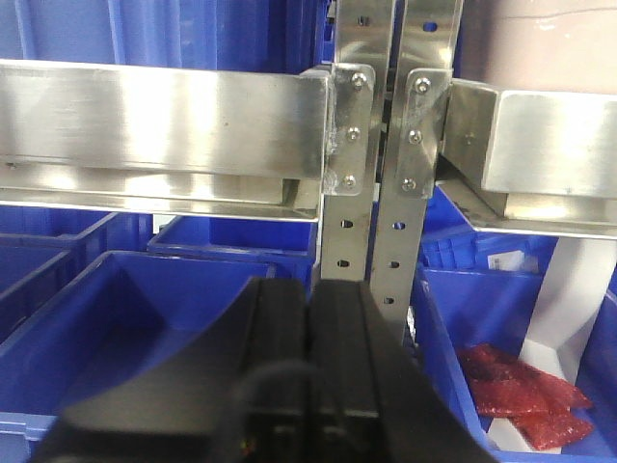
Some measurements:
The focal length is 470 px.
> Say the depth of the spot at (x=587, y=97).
~29.9 centimeters
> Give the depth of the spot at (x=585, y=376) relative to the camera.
~87.7 centimeters
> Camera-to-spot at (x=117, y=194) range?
~35.7 centimeters
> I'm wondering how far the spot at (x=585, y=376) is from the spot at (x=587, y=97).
~76.8 centimeters
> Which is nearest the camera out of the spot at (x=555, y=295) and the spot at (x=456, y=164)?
the spot at (x=456, y=164)
